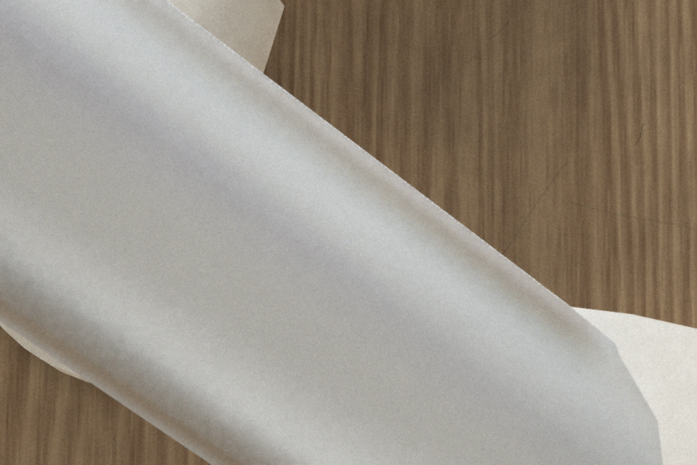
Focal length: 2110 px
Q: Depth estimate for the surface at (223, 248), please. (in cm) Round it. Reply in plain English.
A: The z-distance from the camera to the surface at (223, 248) is 38 cm.
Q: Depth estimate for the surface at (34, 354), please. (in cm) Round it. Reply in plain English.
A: The z-distance from the camera to the surface at (34, 354) is 73 cm.
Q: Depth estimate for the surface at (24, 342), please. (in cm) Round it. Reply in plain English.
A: The z-distance from the camera to the surface at (24, 342) is 72 cm.
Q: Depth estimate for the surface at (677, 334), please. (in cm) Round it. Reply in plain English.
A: The z-distance from the camera to the surface at (677, 334) is 42 cm.
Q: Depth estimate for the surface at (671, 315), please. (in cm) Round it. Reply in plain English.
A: The z-distance from the camera to the surface at (671, 315) is 75 cm.
